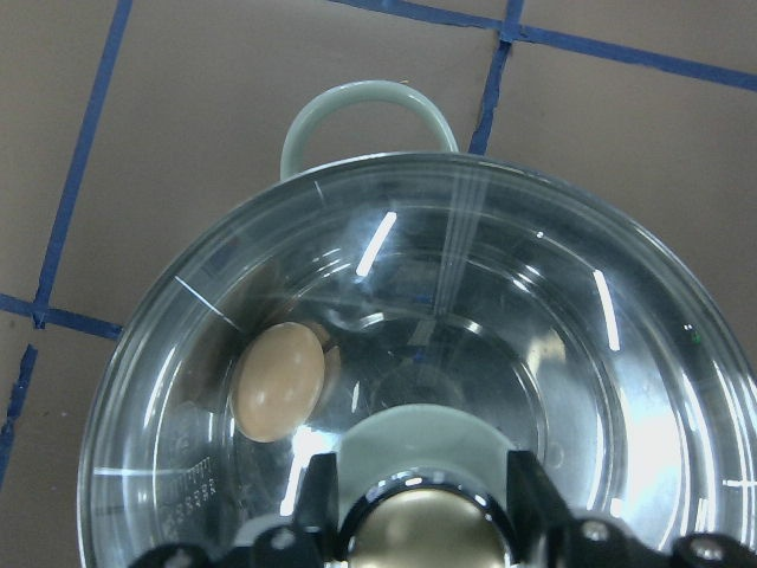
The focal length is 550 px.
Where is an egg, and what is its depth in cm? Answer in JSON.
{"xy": [279, 372], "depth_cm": 25.2}
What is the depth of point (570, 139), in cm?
32.9
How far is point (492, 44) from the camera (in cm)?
33.6
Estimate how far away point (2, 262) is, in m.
0.35
